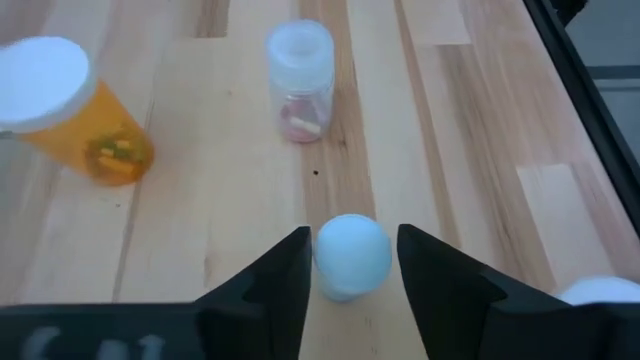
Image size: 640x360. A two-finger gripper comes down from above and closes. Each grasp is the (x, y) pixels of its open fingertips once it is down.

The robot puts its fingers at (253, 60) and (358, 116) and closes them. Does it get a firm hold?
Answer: Yes

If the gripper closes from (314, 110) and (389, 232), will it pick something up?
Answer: No

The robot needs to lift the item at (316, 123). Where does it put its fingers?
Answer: [[251, 92], [353, 86]]

